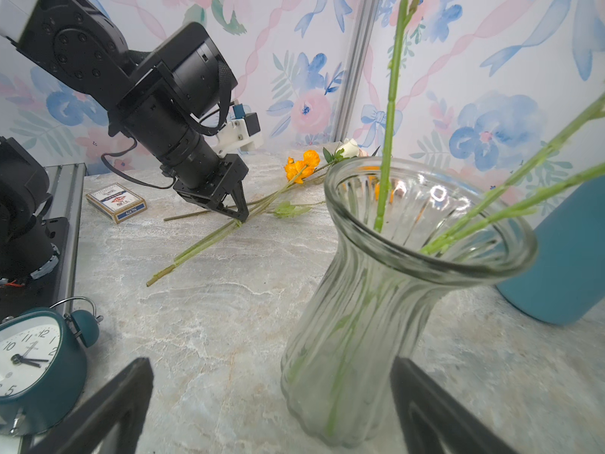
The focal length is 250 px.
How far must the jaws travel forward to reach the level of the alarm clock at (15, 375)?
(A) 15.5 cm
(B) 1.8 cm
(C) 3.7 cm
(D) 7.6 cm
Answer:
D
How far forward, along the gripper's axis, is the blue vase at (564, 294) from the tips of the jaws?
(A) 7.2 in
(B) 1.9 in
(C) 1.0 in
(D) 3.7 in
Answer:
A
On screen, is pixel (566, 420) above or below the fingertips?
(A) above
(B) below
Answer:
B
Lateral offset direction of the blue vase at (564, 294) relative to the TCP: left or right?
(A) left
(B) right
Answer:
B
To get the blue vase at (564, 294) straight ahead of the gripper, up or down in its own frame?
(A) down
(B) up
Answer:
A
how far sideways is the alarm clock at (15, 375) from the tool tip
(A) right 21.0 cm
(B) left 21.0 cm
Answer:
B
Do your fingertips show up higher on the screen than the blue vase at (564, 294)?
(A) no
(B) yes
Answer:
A
